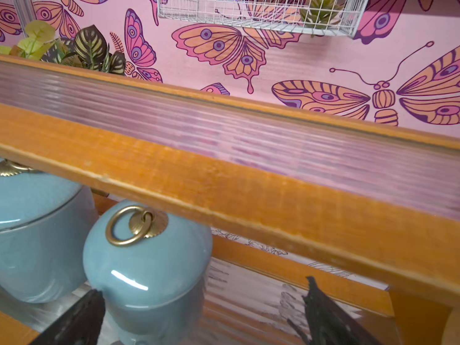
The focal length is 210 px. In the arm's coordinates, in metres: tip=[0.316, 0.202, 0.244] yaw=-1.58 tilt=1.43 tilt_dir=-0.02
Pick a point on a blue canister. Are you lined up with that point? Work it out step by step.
Blue canister: pixel (148, 249)
Spot straight below the gripper: (203, 301)
Offset right in the picture ≈ -0.028 m
Offset up in the picture ≈ 0.021 m
Picture right, in the arm's axes = (cos(yaw), sin(yaw)) = (cos(-1.58), sin(-1.58)) = (-0.009, -1.000)
Picture up, in the arm's axes = (-sin(yaw), cos(yaw)) = (1.000, -0.009)
Move = offset right · picture right + offset up · picture up = -0.028 · (-0.009, -1.000) + 0.021 · (1.000, -0.009) = (0.021, 0.028) m
Target = tip + move = (0.316, 0.202) + (0.021, 0.028) = (0.337, 0.230) m
Distance to move = √(0.021² + 0.028²) = 0.035 m
Lined up (within 0.02 m)? 0.035 ≥ 0.02, so no
